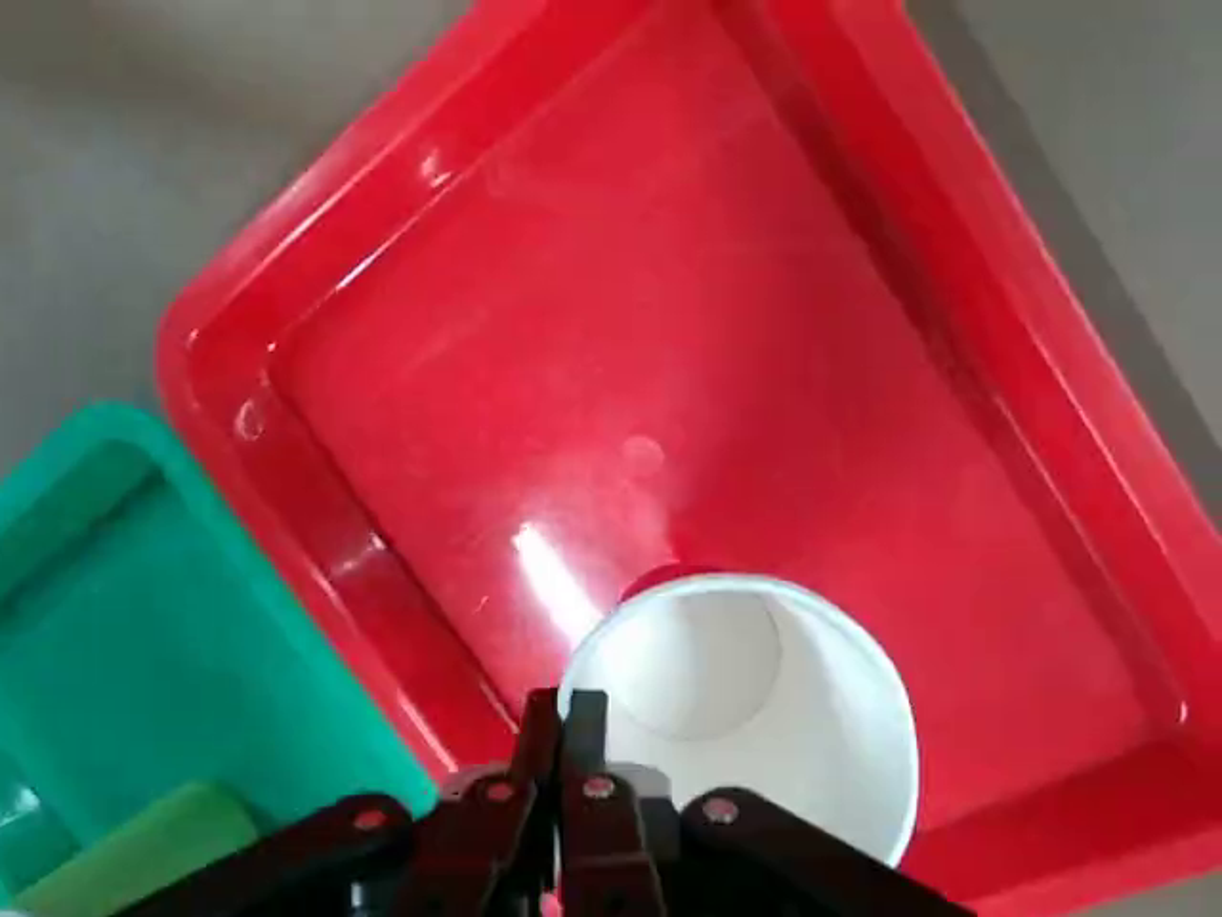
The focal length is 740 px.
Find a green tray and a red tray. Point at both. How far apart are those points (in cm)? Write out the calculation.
Green tray: at (163, 663), depth ≈ 33.7 cm
Red tray: at (663, 281), depth ≈ 24.2 cm
Gap in the image plane ≈ 27.0 cm
Depth gap = 33.7 - 24.2 = 9.5 cm
Straight-line distance = √(gap in the image plane² + depth gap²) = √(27.0² + 9.5²) = 28.6 cm
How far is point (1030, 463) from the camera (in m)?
0.231
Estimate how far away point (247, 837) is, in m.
0.339
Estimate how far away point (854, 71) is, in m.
0.192
